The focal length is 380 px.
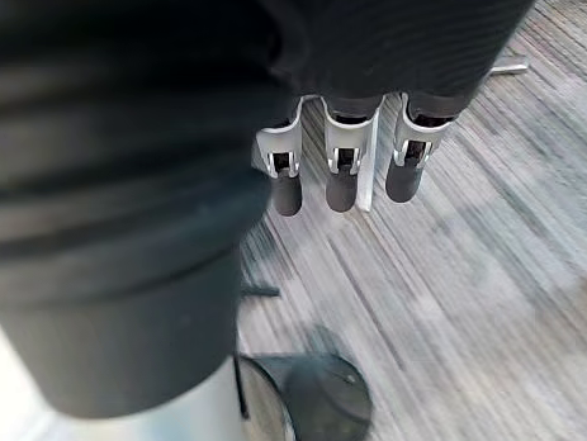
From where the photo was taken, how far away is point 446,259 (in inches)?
23.43

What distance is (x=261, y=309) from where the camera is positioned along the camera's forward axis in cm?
81.4

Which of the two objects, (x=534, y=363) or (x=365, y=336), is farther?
(x=365, y=336)

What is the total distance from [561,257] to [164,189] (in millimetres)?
597

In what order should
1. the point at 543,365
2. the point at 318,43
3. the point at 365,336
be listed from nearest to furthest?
the point at 318,43 < the point at 543,365 < the point at 365,336

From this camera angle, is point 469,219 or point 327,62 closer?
point 327,62

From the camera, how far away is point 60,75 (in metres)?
0.043

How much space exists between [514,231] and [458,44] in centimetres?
56.4

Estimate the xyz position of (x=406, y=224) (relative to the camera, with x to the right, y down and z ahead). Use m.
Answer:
(0.192, 0.008, 0.644)

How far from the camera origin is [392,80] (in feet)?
0.244

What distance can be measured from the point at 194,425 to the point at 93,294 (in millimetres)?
32

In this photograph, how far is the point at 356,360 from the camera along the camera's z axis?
66.1cm

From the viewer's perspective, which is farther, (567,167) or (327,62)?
(567,167)

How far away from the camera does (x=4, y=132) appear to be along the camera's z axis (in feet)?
0.147

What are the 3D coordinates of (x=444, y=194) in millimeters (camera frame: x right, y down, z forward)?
(247, -42, 614)

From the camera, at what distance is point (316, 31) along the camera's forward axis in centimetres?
6.1

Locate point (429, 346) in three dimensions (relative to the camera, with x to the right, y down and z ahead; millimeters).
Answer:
(213, 199, 588)

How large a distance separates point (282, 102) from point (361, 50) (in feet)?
0.058

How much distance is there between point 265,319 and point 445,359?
37.1 cm

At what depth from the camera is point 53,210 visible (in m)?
0.049

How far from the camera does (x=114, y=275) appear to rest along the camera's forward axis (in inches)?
2.11

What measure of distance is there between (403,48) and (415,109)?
0.149 feet

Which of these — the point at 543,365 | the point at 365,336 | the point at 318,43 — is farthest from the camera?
the point at 365,336
